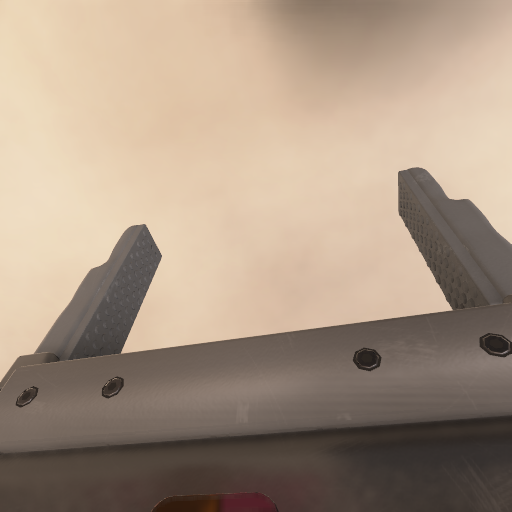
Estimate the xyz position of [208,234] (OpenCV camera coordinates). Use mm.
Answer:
(-34, -15, 247)

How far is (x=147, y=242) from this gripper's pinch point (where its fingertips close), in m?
0.056

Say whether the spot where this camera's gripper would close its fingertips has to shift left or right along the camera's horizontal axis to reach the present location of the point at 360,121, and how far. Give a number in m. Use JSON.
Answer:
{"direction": "right", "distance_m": 0.054}

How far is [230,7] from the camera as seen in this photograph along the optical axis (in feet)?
0.541

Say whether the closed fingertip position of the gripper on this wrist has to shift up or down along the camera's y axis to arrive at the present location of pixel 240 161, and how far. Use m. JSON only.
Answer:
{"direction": "up", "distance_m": 0.041}

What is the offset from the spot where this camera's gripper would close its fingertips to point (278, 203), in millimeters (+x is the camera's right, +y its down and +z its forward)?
(10, -18, 75)

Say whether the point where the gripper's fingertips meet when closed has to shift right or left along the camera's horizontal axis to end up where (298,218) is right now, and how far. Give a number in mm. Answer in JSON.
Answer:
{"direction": "right", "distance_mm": 24}

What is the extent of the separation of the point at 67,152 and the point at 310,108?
0.494 feet

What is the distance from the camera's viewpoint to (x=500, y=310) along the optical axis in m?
0.061

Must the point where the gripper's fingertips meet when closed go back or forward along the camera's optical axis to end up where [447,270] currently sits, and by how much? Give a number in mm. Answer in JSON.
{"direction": "back", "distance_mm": 52}

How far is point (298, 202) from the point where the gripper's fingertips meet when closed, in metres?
0.080

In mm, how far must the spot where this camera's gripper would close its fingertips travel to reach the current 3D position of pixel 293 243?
97

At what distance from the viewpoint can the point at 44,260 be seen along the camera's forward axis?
269 mm

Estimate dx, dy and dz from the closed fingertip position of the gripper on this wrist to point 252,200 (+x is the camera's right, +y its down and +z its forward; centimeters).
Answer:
(-0.8, -2.0, 7.5)

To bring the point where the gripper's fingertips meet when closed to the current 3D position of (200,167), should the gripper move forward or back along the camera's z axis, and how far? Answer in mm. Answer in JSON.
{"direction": "forward", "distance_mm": 62}

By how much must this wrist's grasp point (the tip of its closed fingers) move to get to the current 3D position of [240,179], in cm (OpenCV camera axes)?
(-1.5, -3.2, 6.6)

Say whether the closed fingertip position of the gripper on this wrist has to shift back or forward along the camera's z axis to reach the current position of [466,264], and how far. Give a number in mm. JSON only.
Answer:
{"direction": "back", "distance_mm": 64}

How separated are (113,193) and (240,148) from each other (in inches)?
3.63

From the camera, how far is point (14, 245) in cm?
26.1

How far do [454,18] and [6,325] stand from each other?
1.328ft
